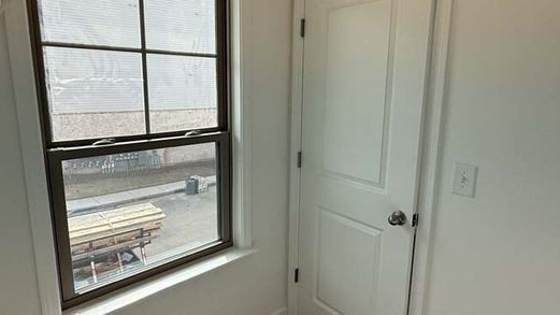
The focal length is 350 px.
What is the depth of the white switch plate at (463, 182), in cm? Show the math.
Opposite edges: (465, 163), (465, 196)
Real size ≈ 12.9 cm
Size in pixels = 196 - 163 = 33 px
Distance = focal length × real size / size in pixels = 350 × 12.9 / 33 = 136.8 cm
